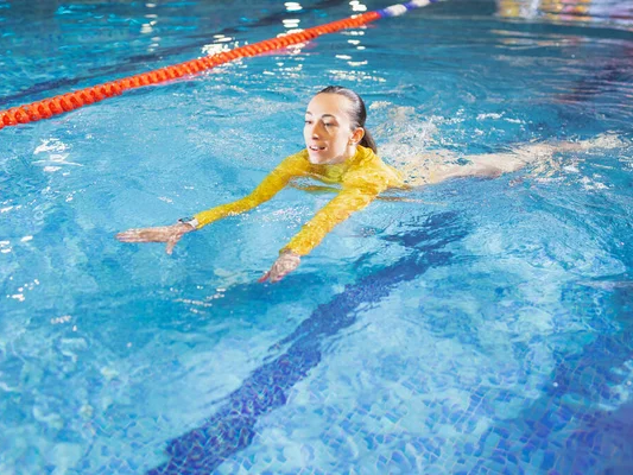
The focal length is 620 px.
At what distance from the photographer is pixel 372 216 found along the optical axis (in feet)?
11.3

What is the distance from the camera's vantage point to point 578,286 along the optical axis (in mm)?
2847

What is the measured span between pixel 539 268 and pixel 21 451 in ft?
7.64

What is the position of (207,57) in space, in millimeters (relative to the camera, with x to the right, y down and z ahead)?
(-1179, -1942, 6708)

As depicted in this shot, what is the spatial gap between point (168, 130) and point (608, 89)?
13.0ft

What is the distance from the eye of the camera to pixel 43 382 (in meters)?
2.30

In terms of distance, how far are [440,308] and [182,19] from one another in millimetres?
7272

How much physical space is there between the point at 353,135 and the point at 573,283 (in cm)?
125

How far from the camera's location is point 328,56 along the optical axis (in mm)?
6852

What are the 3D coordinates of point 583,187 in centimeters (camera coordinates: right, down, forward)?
(160, -30, 373)

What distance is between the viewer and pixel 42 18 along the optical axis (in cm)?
843

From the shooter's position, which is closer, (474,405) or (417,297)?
(474,405)

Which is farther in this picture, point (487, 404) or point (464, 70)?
point (464, 70)

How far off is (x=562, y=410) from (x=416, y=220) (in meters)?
1.46

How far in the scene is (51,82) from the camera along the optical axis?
593 cm

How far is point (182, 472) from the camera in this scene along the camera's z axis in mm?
1981

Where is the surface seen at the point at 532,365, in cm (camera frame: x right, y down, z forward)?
(83, 49, 240)

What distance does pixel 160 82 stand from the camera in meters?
6.01

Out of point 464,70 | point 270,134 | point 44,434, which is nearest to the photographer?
point 44,434

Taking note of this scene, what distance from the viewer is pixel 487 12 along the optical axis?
9.37m

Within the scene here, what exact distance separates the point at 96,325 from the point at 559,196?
262cm

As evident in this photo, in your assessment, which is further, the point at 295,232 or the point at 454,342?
the point at 295,232

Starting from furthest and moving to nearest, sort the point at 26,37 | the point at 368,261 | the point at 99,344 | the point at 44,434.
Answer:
the point at 26,37 → the point at 368,261 → the point at 99,344 → the point at 44,434
